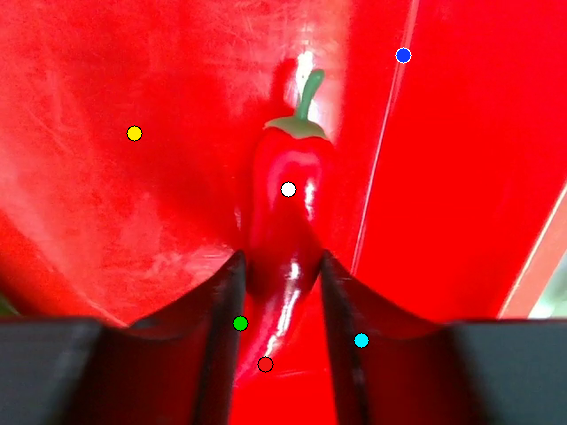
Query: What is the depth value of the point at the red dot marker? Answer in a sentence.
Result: The camera is separated from the point at the red dot marker by 15.9 cm.
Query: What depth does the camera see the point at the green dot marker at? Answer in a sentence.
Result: The point at the green dot marker is at a depth of 13.0 cm.
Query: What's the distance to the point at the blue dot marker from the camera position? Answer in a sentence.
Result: In this image, the depth of the point at the blue dot marker is roughly 12.8 cm.
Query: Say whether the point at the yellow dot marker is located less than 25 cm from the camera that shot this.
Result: Yes.
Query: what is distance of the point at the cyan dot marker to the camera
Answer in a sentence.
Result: The depth of the point at the cyan dot marker is 7.1 cm.
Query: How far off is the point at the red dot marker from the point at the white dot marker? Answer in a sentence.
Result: A string stretched from the point at the white dot marker to the point at the red dot marker would measure 9.0 cm.
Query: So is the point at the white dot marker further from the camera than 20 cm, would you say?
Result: No.
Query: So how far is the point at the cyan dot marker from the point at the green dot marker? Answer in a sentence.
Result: distance from the point at the cyan dot marker to the point at the green dot marker is roughly 6.9 cm
